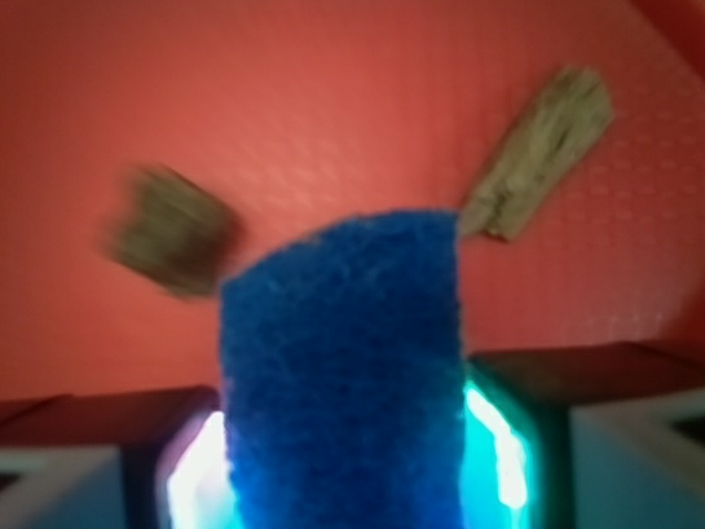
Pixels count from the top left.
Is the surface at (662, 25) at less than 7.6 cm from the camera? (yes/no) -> No.
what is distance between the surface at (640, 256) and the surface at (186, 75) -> 16.1 cm.
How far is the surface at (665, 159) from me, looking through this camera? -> 13.8 cm.
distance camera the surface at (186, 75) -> 13.3 cm.
